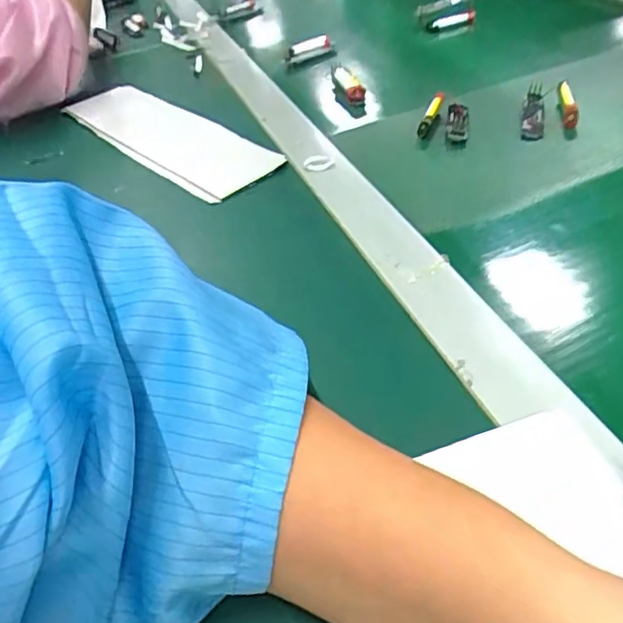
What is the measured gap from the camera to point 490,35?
0.719 m

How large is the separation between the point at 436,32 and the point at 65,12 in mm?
412

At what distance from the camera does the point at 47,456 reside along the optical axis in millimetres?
157

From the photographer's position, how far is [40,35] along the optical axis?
621 millimetres

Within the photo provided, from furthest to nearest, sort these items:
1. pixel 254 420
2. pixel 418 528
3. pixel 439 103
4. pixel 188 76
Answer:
pixel 188 76 → pixel 439 103 → pixel 254 420 → pixel 418 528

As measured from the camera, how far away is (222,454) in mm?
192

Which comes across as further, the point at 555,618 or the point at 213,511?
the point at 213,511

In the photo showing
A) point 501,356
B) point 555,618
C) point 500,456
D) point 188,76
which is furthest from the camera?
point 188,76

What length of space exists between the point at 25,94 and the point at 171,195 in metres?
0.324

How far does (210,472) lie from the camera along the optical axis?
0.629 feet

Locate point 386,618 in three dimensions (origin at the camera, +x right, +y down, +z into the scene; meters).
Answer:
(0.022, 0.089, 0.176)

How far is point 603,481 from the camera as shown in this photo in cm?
23.7

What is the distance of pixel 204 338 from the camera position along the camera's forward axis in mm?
207

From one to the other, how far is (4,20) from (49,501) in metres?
0.518

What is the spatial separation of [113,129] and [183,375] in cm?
46.6

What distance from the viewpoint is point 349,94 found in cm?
56.6

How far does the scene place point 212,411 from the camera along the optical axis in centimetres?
19.6

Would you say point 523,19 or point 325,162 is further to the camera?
point 523,19

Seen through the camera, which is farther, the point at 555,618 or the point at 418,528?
the point at 418,528

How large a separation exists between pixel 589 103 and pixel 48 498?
1.581 ft

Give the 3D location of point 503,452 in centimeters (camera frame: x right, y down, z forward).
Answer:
(8.1, 5.9, 25.4)

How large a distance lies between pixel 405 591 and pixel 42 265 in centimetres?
14.3

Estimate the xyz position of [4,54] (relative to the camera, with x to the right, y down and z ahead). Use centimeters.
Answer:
(-28.3, -23.7, 55.8)
